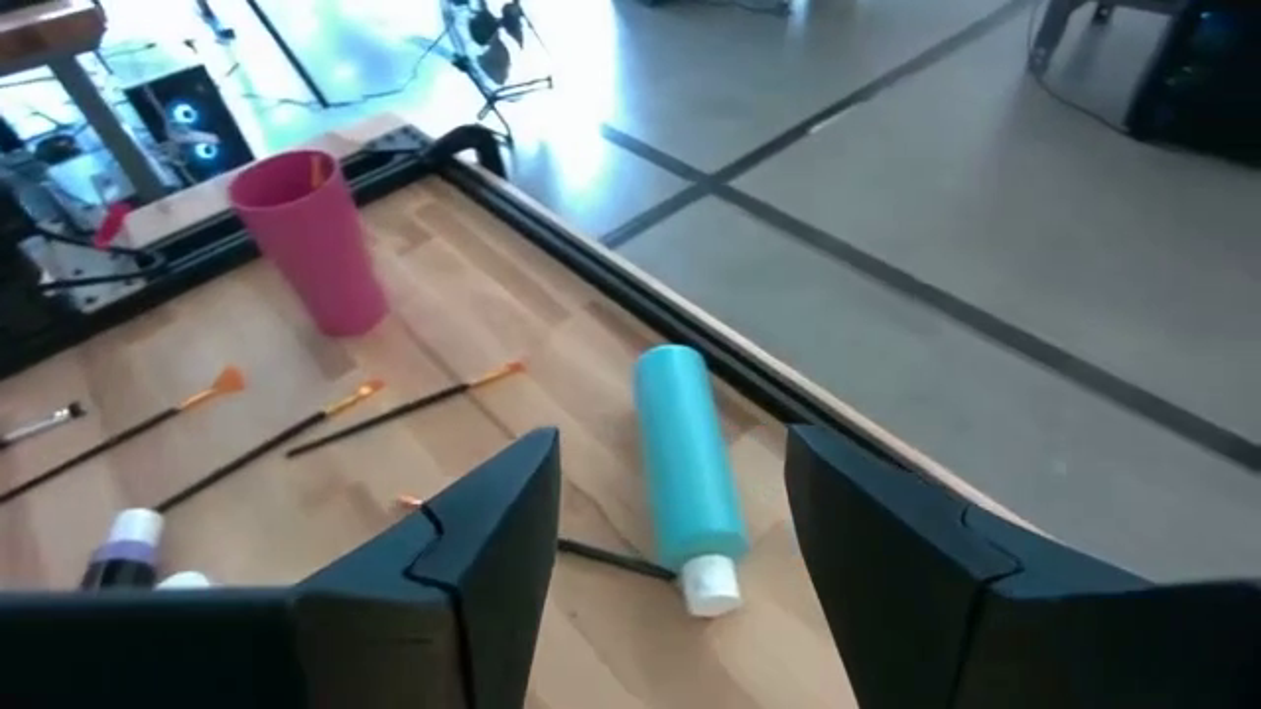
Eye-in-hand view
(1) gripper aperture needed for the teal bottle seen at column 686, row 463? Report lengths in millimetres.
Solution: 51 millimetres
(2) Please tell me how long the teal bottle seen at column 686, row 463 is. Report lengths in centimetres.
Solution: 16.4 centimetres
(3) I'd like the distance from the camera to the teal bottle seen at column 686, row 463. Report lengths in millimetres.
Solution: 353 millimetres
